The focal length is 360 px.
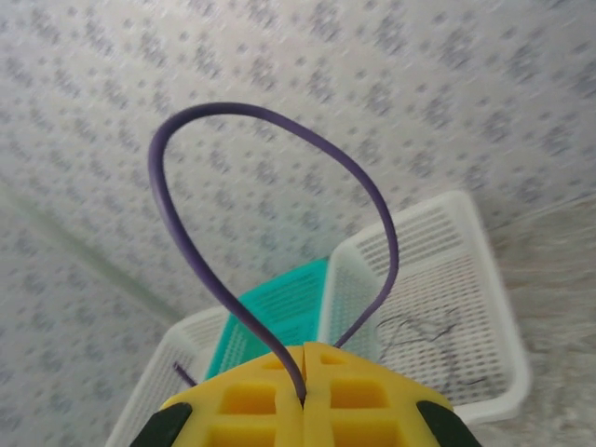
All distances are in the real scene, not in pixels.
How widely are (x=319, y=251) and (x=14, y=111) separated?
63.6 cm

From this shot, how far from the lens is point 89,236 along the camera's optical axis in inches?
34.28

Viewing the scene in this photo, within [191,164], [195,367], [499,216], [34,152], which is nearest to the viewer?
[499,216]

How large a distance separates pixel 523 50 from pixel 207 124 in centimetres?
46.5

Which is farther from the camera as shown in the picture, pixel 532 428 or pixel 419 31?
pixel 419 31

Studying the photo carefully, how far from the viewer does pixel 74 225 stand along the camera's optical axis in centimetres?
85.6

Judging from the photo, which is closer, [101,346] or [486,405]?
[486,405]

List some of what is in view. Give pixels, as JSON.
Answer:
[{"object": "looping purple cable", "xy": [177, 232]}]

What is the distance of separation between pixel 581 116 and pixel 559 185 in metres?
0.112

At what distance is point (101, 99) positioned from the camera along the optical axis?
2.020ft

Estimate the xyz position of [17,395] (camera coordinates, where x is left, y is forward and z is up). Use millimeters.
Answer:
(551, 704, -335)

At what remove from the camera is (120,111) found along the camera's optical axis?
2.045 ft

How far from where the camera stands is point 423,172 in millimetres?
588

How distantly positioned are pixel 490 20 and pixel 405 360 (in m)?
0.469

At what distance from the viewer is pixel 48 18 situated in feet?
1.777

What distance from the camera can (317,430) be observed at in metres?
0.056

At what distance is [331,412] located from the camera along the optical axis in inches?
2.40

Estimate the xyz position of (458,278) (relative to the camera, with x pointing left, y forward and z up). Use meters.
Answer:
(-0.254, 0.577, -0.088)
